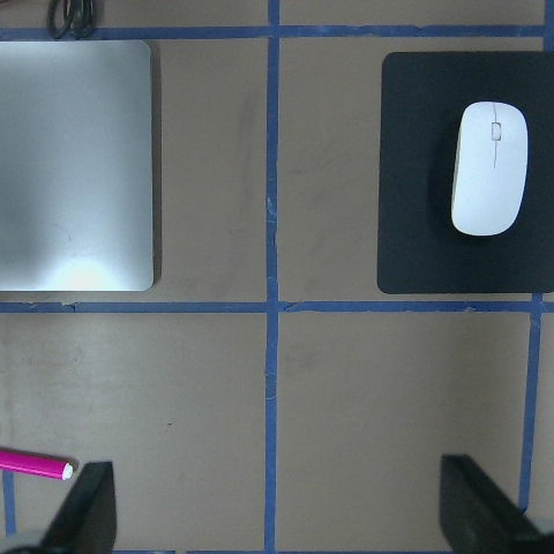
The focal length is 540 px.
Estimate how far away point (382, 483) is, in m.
0.496
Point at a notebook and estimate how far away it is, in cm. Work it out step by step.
Position in the image: (7, 162)
Opposite edges: (9, 42), (9, 290)
Span in pixels = 290 - 42 = 248 px
Real span ≈ 21.1 cm
Distance = focal length × real span / span in pixels = 540 × 21.1 / 248 = 45.9 cm
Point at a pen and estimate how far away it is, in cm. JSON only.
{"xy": [0, 457], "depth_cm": 49.0}
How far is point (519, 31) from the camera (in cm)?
45.0
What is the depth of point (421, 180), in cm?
46.4
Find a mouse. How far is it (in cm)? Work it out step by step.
Position in the image: (488, 169)
Opposite edges: (484, 235), (498, 101)
Span in pixels = √((498 - 484)² + (235 - 101)²) = 135 px
Real span ≈ 11.1 cm
Distance = focal length × real span / span in pixels = 540 × 11.1 / 135 = 44.4 cm
